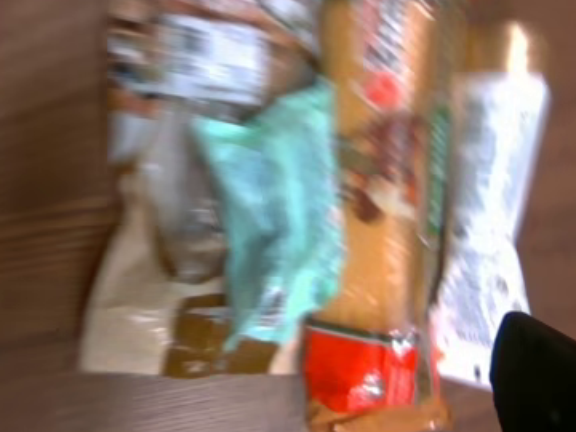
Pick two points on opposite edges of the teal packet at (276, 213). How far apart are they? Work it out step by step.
True span ≈ 5.9 cm
Edge pixels: (224, 221), (339, 205)
Apparent span = √((339 − 224)² + (221 − 205)²) = 116 px
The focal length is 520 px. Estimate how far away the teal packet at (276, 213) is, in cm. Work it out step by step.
Depth = focal length × true span ÷ apparent span = 520 × 5.9 ÷ 116 = 26.4 cm
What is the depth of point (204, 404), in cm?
32.0
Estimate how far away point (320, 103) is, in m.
0.27
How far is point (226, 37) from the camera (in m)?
0.26
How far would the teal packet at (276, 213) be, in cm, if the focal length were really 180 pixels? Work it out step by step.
Depth = focal length × true span ÷ apparent span = 180 × 5.9 ÷ 116 = 9.2 cm
